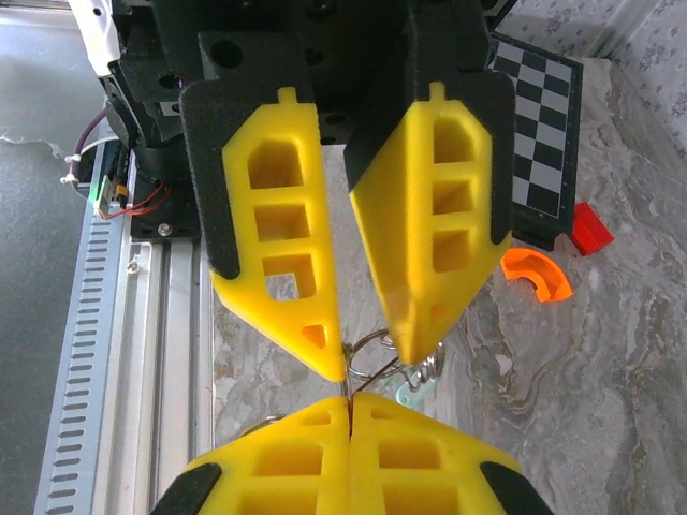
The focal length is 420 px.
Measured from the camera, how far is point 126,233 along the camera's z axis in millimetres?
441

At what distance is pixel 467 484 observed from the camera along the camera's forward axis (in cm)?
5.8

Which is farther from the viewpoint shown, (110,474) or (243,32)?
(110,474)

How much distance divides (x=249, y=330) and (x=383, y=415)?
34.6 cm

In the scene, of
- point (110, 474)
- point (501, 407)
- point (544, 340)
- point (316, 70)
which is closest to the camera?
point (316, 70)

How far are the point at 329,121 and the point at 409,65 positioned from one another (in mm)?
45

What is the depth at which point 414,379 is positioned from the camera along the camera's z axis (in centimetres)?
40.8

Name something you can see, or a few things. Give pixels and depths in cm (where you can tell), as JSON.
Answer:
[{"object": "key", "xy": [413, 397], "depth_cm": 40.3}, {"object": "keyring", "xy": [365, 349]}]

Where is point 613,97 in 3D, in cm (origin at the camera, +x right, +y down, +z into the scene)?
(45.9, -27.5, 71.0)

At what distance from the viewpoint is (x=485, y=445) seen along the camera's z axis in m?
0.069

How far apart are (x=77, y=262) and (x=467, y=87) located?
1.443 feet

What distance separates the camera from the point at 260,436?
73mm

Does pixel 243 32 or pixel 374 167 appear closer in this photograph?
pixel 243 32

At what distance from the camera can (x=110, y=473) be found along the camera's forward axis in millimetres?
334

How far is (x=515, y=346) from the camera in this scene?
1.468 feet

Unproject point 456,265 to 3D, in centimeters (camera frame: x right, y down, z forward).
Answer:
(2.7, 0.2, 10.3)

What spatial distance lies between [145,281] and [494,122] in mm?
401

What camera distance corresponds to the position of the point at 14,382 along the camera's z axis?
35.5 centimetres
